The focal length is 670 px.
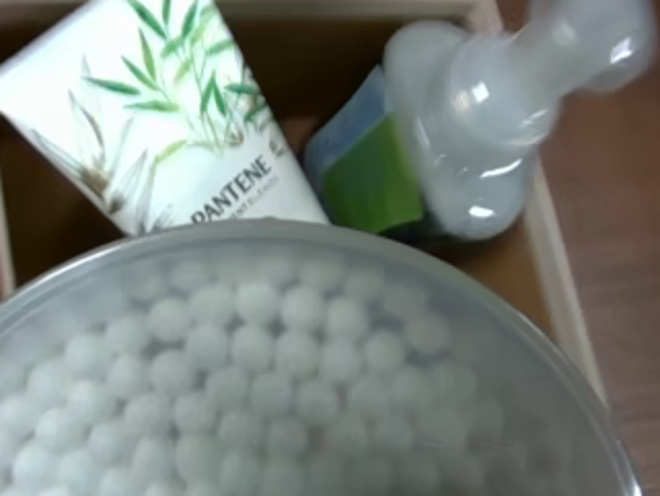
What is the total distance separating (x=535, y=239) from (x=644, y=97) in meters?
0.241

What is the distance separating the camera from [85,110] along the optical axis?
0.630 ft

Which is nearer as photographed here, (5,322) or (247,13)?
(5,322)

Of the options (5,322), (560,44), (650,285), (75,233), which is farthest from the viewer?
(650,285)

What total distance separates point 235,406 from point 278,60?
215 millimetres

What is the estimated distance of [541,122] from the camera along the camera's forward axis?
211 mm

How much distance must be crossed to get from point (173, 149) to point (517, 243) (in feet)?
0.424

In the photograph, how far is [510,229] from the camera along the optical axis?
25.4 centimetres

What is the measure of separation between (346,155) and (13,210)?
0.468 ft

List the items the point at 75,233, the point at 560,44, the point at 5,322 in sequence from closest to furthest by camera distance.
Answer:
the point at 5,322
the point at 560,44
the point at 75,233

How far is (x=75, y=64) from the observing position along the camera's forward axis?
0.626 feet

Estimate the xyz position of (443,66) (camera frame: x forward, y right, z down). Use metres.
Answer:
(0.228, 0.036, -0.059)

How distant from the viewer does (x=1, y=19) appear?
194 mm

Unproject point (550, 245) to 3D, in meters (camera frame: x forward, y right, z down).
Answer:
(0.246, 0.077, 0.000)

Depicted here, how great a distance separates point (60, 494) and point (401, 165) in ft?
0.607

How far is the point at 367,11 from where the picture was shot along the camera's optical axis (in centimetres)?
25.0

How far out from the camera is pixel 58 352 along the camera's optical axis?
71 millimetres

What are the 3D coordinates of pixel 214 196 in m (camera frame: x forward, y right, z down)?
(0.208, -0.037, -0.016)

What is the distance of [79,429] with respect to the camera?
71 mm

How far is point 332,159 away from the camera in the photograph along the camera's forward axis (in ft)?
0.878

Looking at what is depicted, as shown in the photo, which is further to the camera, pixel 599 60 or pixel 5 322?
pixel 599 60

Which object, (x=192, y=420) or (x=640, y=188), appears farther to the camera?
(x=640, y=188)
